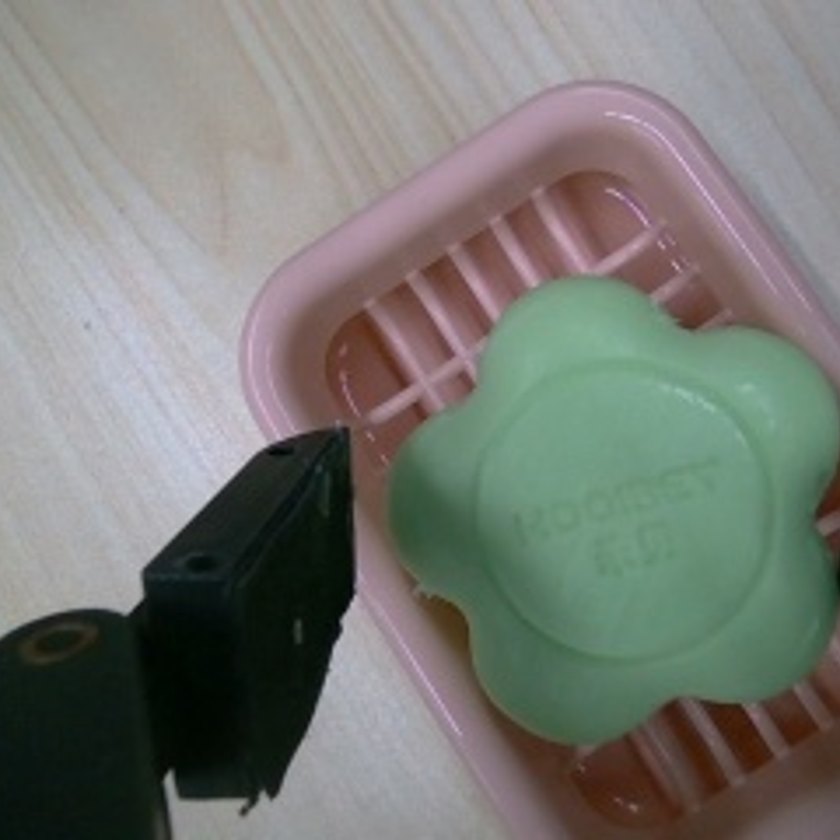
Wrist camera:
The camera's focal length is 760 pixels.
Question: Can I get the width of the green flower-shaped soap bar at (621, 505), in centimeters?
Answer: 5.6 cm

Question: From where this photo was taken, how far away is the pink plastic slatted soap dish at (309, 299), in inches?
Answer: 4.9 in, roughly.

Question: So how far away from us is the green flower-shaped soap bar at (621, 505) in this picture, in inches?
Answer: The green flower-shaped soap bar at (621, 505) sits about 3.9 in away.

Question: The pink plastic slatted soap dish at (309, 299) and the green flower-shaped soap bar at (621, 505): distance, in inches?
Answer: It's about 2.4 in.

